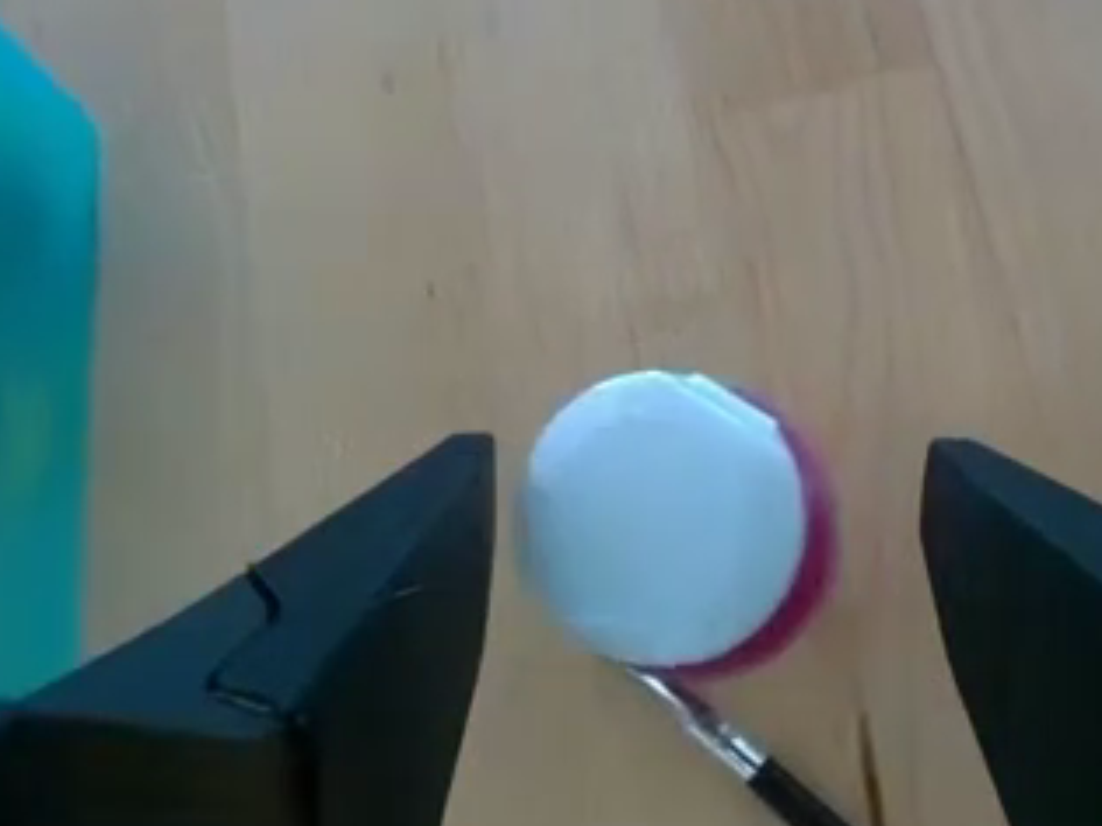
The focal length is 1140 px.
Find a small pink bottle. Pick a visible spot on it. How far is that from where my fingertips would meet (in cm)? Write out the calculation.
Where the fingertips would meet: pixel (706, 486), depth ≈ 11.0 cm
Small pink bottle: pixel (680, 523), depth ≈ 10.3 cm
Ahead = object depth - fingertip depth = 10.3 - 11.0 = -0.7 cm
Right of the fingertips ≈ -0.3 cm
Down from the fingertips ≈ 0.2 cm
Total distance = √(ahead² + right² + down²) = √((-0.7)² + (-0.3)² + 0.2²) = 0.8 cm
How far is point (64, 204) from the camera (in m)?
0.229
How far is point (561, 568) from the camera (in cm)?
10.4
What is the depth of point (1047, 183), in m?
0.203
